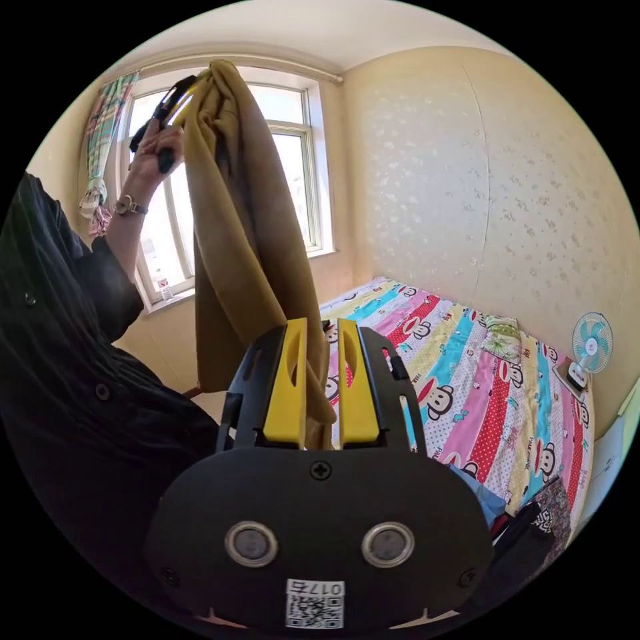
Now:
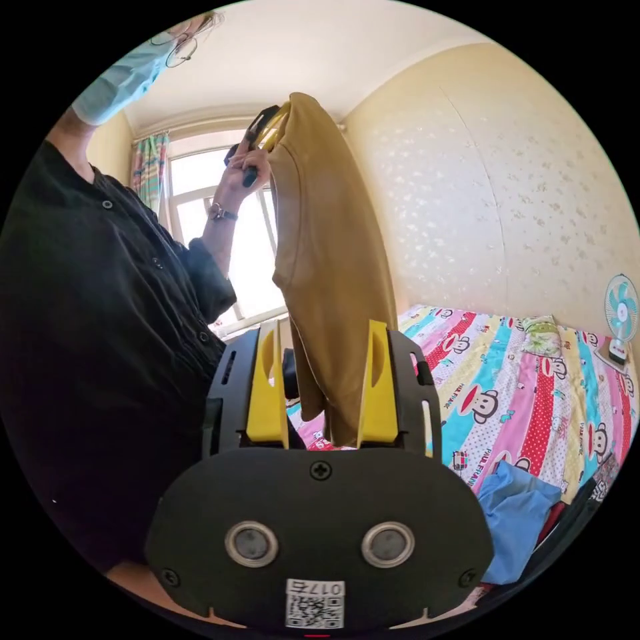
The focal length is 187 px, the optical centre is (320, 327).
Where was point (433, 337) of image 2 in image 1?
[393, 316]
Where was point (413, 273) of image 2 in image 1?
[382, 244]
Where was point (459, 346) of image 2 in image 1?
[419, 331]
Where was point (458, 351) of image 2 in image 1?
[418, 336]
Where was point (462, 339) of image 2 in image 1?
[423, 324]
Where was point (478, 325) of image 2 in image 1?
[440, 311]
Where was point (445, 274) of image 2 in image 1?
[416, 252]
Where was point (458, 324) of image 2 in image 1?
[420, 306]
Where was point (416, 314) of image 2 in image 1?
[378, 287]
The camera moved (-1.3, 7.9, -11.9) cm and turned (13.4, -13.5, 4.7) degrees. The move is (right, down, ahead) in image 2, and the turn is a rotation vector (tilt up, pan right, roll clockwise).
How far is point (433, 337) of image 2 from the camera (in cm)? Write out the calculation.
In image 1: (393, 316)
Lens distortion: too large to triangulate
Depth ≈ 126.6 cm
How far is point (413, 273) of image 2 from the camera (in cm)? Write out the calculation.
In image 1: (382, 244)
Lens distortion: too large to triangulate
Depth ≈ 187.7 cm
